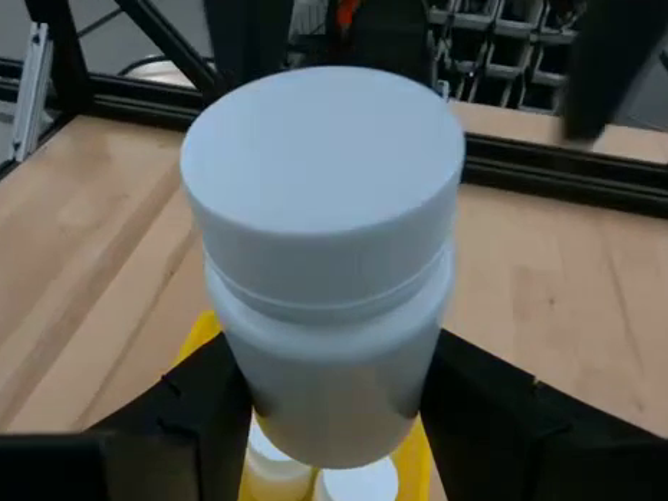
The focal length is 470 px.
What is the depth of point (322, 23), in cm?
255.2
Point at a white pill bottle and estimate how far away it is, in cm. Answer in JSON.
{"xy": [322, 152], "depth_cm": 6.2}
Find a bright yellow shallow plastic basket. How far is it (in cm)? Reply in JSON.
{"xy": [413, 454], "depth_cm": 24.8}
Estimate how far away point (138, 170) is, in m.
0.499
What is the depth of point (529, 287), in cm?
39.6
